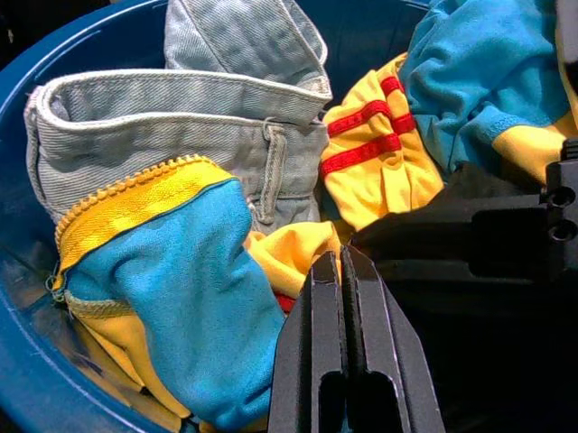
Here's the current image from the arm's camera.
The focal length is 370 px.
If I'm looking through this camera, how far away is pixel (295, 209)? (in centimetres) 21.9 centimetres.
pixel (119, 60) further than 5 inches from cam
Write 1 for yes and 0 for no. 1
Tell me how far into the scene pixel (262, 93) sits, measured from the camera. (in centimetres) 18.0 centimetres.
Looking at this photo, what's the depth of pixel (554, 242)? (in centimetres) 10.7 centimetres.
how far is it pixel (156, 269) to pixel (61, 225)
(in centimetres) 4.1 centimetres.
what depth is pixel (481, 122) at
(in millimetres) 210 millimetres.
